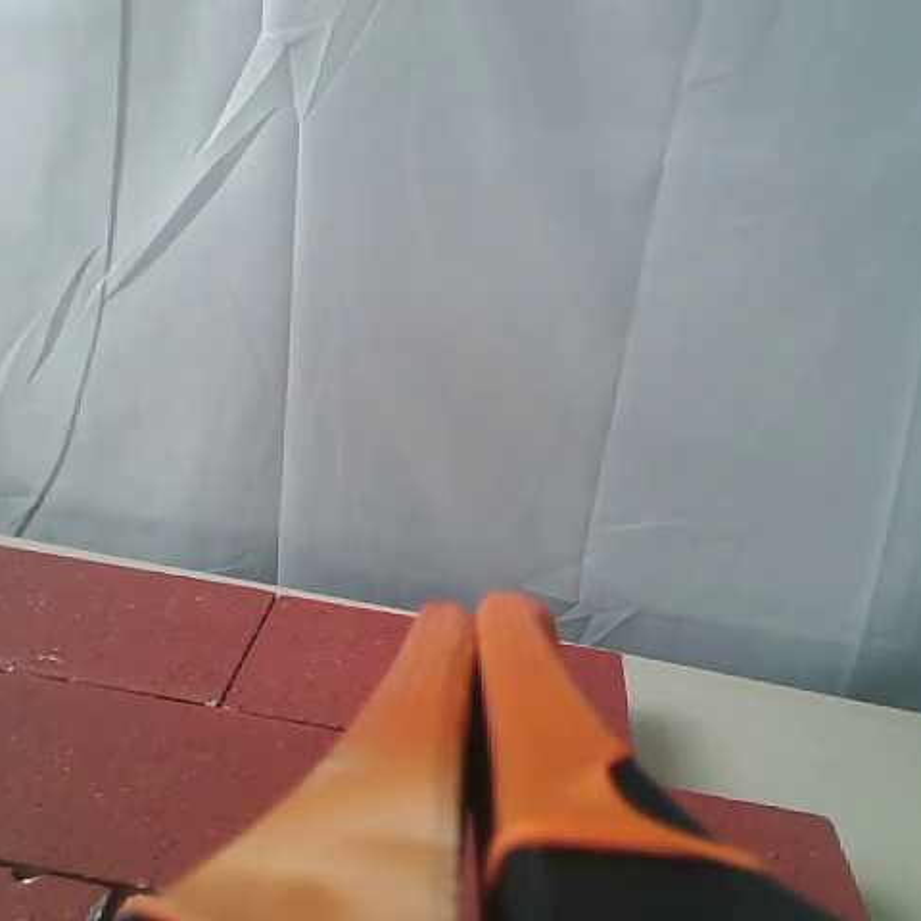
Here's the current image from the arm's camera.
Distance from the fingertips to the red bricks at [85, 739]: 44.9 centimetres.
